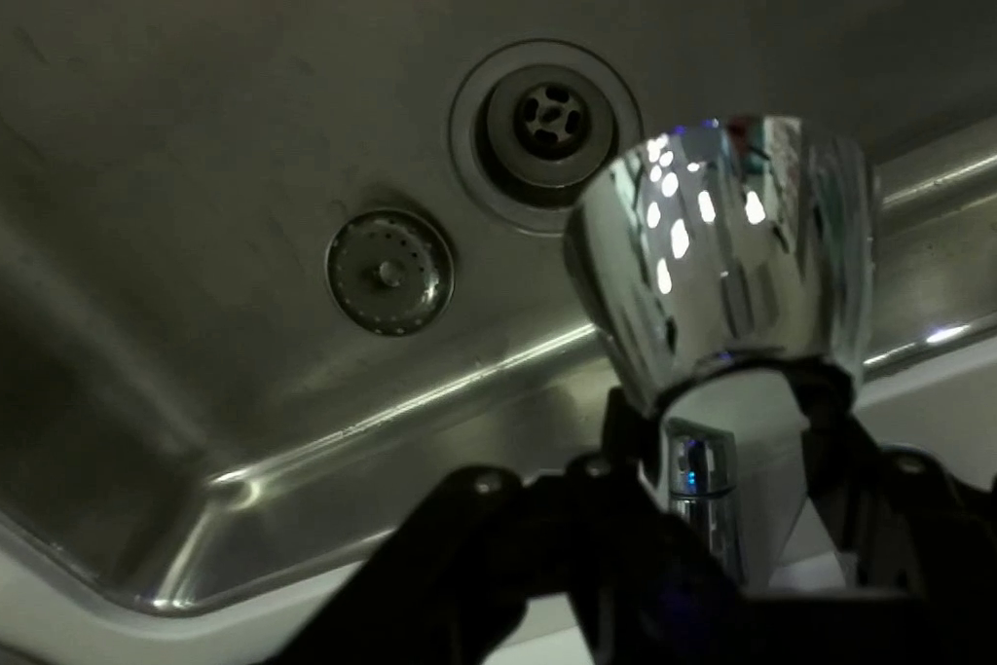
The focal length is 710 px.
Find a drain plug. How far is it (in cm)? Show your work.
Pixel: (390, 264)
Opposite edges: (389, 208), (389, 334)
Apparent size = 334 - 208 = 126 px
Physical size ≈ 7.7 cm
Distance from the camera = focal length × physical size / apparent size = 710 × 7.7 / 126 = 43.4 cm
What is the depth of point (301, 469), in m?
0.517
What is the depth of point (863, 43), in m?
0.388
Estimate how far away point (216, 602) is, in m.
0.449
